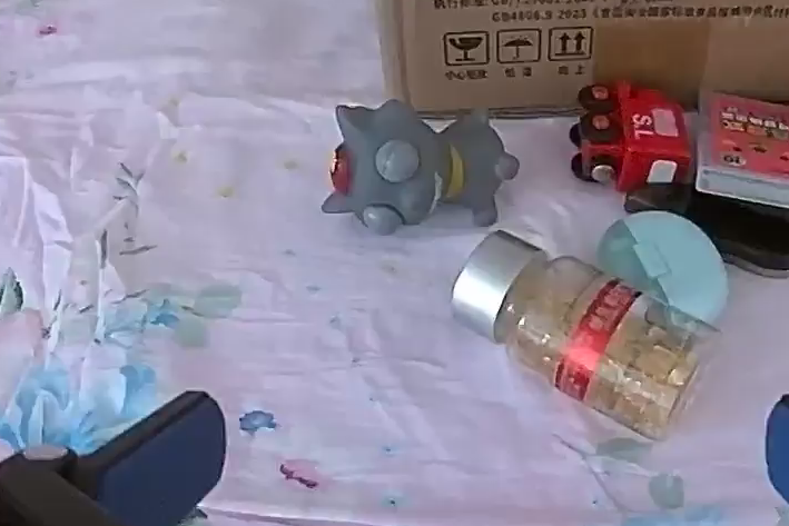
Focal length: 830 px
> distance the red toy car near (632,142) and the grey toy near (397,167)
Round it.
Around 11 cm.
> how wide the red toy car near (632,142) is? Round it.
Around 5 cm across.
> distance from camera to the grey toy near (397,167)? Round it.
Looks like 32 cm.
